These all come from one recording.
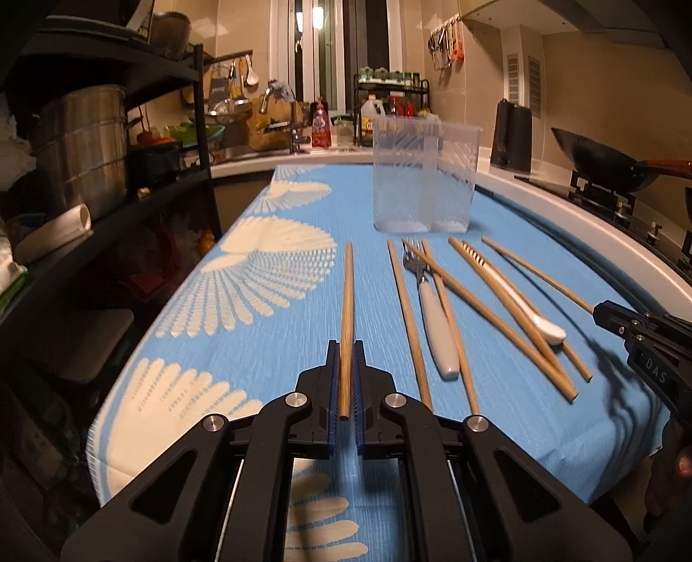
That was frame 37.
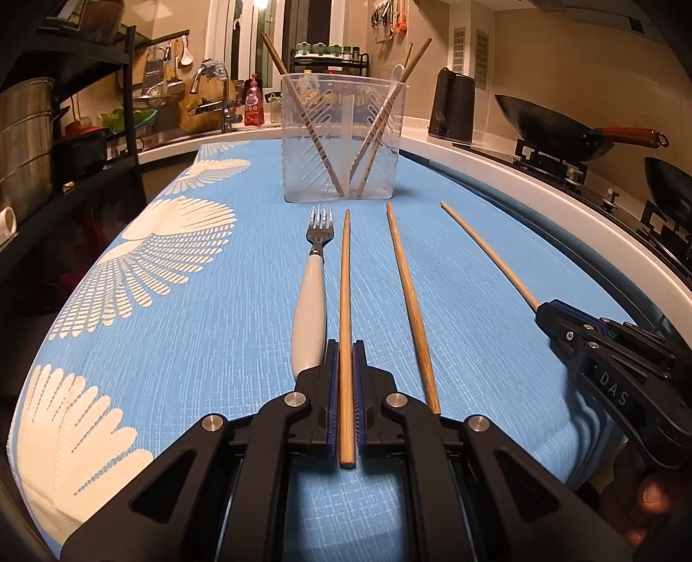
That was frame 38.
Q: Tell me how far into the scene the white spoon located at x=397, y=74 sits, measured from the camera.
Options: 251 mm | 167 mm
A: 251 mm
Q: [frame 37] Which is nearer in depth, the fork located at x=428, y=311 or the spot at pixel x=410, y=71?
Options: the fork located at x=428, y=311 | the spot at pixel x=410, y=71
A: the fork located at x=428, y=311
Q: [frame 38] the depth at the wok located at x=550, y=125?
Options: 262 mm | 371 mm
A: 371 mm
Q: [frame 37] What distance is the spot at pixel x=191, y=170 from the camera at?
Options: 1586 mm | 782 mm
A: 782 mm
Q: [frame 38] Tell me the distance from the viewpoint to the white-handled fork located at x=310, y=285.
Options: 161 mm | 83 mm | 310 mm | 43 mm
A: 161 mm
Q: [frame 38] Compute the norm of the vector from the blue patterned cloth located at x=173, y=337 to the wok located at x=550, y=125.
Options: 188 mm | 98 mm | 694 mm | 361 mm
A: 694 mm
